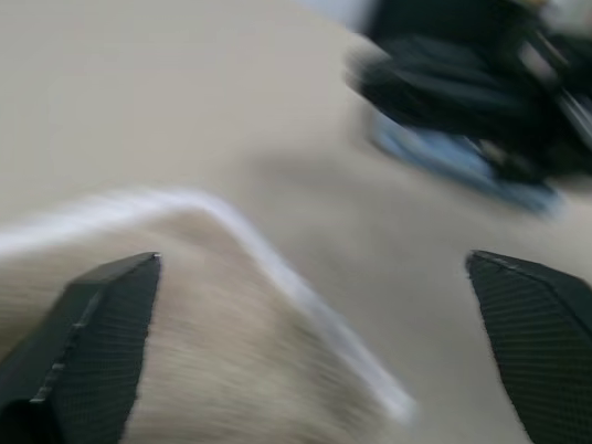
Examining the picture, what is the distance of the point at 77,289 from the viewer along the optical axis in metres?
0.074

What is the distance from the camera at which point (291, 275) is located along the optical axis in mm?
209

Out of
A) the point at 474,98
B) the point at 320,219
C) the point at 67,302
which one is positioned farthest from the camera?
the point at 320,219

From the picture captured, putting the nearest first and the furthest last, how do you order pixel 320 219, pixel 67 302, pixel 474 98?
pixel 67 302 < pixel 474 98 < pixel 320 219

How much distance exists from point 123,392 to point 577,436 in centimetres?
7.5

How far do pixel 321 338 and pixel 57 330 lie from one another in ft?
0.442

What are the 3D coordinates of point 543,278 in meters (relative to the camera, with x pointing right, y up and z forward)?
(0.044, -0.010, 0.079)

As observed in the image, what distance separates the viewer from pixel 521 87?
0.175 metres

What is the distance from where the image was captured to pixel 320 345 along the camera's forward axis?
182 millimetres

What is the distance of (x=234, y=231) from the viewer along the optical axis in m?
0.222

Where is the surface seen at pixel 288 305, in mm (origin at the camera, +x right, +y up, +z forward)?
(-3, -37, 193)

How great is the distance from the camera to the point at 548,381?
0.075 m

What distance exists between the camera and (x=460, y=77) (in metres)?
0.174

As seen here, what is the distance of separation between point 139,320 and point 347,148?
0.925ft

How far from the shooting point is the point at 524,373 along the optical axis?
82 mm

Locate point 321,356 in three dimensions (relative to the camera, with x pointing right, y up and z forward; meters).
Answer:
(0.010, -0.055, 0.178)

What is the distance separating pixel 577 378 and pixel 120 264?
0.280ft

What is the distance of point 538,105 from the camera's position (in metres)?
0.175

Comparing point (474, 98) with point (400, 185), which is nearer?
point (474, 98)

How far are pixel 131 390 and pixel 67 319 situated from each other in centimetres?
2.4

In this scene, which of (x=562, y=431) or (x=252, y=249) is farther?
(x=252, y=249)

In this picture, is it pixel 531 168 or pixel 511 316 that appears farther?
pixel 531 168

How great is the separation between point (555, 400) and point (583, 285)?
0.020 metres
